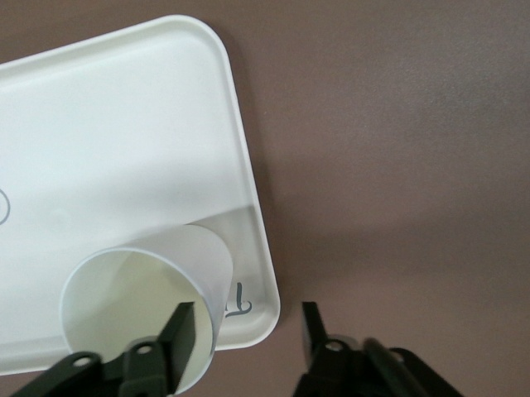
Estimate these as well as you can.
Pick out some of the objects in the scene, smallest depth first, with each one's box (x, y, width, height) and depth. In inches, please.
- white cup: [60, 225, 173, 168], 7.2 in
- white tray: [0, 16, 280, 358], 8.6 in

